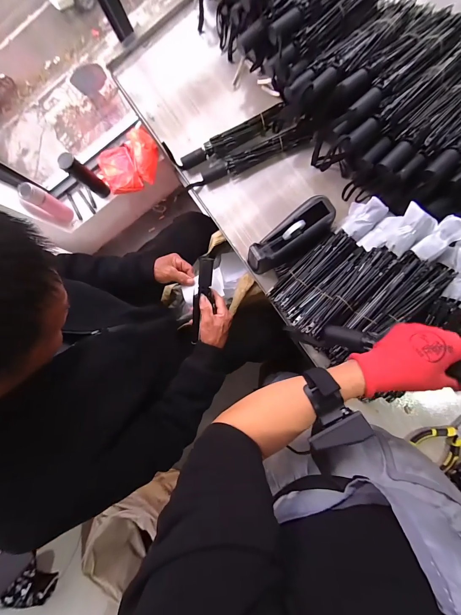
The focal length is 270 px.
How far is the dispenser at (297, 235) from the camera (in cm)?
58.1
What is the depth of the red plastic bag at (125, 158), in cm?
109.1
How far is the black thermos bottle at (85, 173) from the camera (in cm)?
105.4
